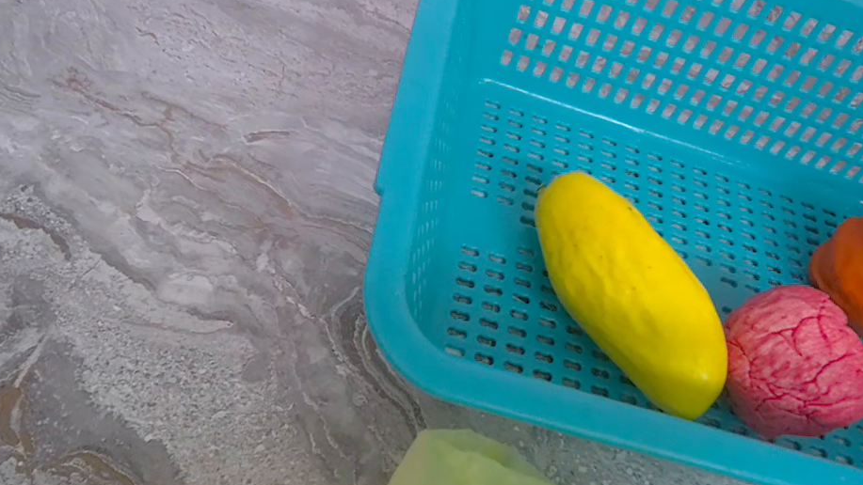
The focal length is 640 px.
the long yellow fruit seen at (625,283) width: 0.054 m
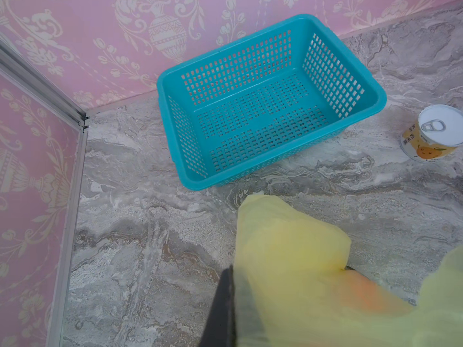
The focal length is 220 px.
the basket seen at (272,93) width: 0.357 m
